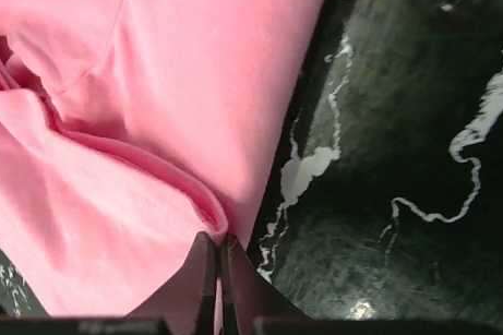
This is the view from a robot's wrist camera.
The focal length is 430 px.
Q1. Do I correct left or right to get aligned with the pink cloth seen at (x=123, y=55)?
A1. Easy: left.

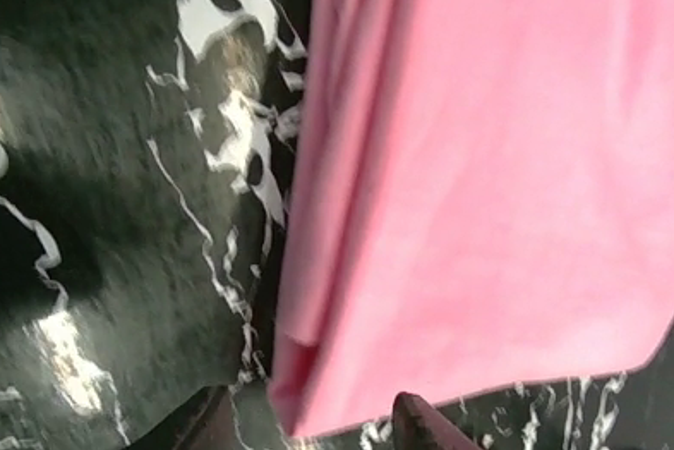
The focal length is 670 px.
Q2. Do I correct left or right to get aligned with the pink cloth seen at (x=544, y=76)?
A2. Easy: right.

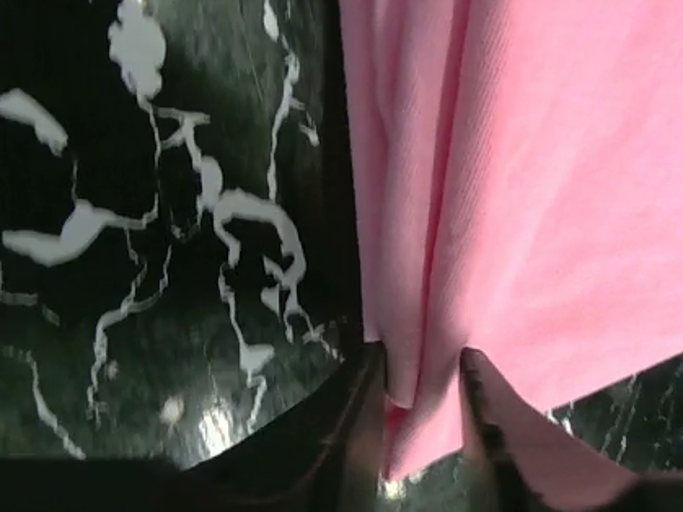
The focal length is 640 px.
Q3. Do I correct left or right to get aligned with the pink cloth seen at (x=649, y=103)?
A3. Easy: right.

